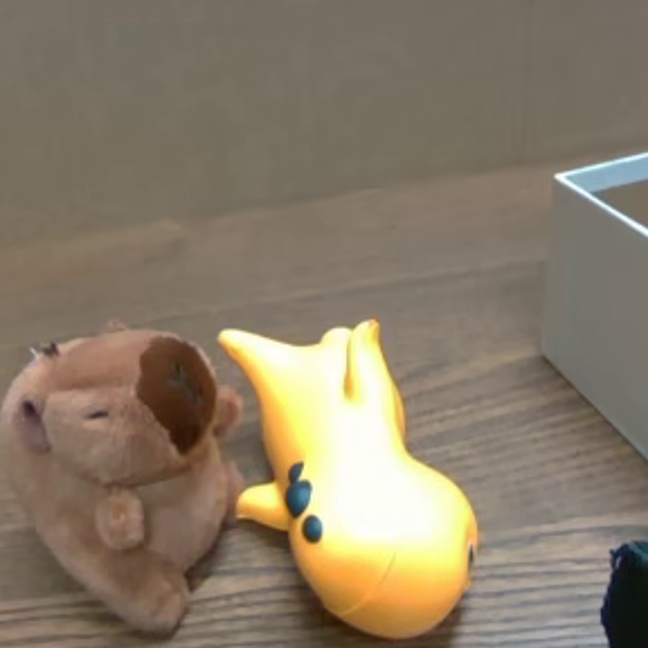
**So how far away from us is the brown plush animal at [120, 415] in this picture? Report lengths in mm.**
245

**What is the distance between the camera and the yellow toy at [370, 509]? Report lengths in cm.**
23.8

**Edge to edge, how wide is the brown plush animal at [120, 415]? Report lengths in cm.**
10.2

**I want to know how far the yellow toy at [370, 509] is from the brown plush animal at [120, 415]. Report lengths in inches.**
3.5

